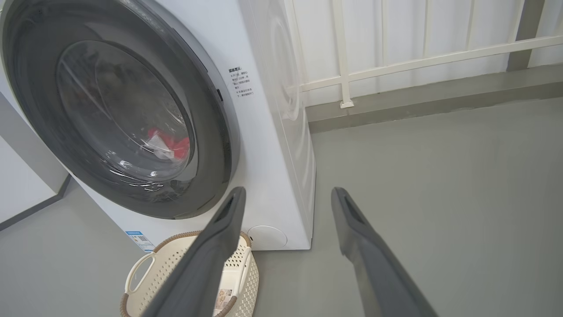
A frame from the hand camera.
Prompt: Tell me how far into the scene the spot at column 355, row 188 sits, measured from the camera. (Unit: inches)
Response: Roughly 30.5 inches.

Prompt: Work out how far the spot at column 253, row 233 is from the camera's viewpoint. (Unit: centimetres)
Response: Roughly 57.9 centimetres.

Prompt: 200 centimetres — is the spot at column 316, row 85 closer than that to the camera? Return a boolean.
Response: True

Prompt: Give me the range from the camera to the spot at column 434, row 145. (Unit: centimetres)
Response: Roughly 84.6 centimetres.

